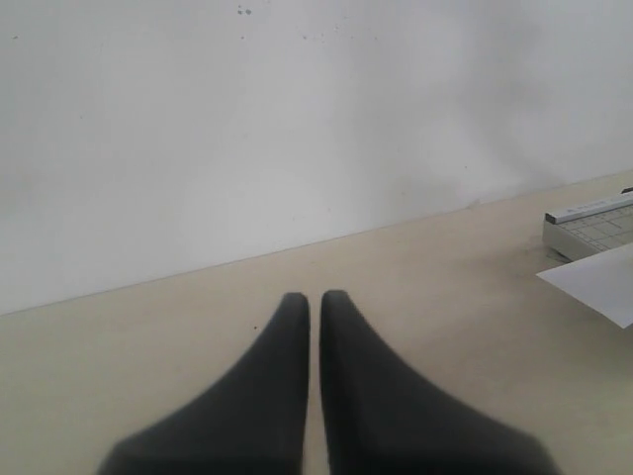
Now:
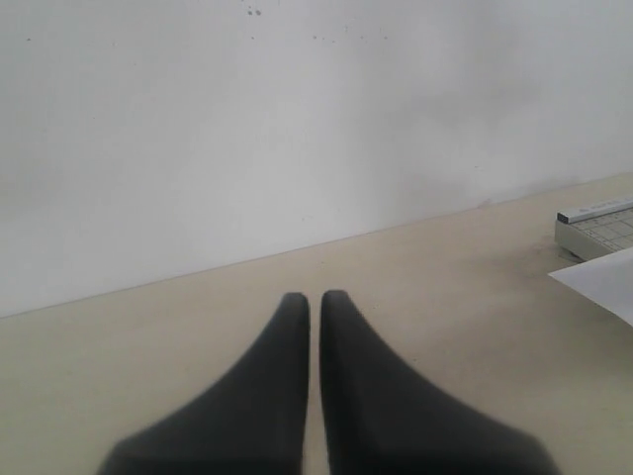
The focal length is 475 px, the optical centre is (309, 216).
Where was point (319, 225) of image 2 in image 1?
[311, 225]
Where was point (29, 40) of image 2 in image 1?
[18, 38]
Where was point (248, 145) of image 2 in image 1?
[240, 145]
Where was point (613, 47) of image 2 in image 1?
[601, 50]
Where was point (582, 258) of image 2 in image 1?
[569, 258]
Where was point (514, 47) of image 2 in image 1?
[504, 50]
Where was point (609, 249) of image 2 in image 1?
[596, 249]
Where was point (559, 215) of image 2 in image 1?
[547, 215]
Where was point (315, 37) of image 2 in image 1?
[306, 37]
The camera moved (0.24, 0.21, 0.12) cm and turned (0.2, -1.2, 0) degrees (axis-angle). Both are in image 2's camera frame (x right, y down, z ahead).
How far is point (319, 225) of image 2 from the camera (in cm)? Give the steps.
Match in image 1: (311, 225)
Lens distortion: small
Corrected for the turn = (311, 225) rotated by (-0.2, 1.2, 0) degrees = (321, 227)
Shift in x = 321 - 319 = 2 px, too small to triangulate
Depth by eye ≈ 69.5 cm
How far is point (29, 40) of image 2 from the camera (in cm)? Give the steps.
Match in image 1: (18, 38)
Lens distortion: small
Corrected for the turn = (18, 38) rotated by (-0.2, 1.2, 0) degrees = (32, 42)
Shift in x = 32 - 29 = 3 px, too small to triangulate
Depth by eye ≈ 54.2 cm
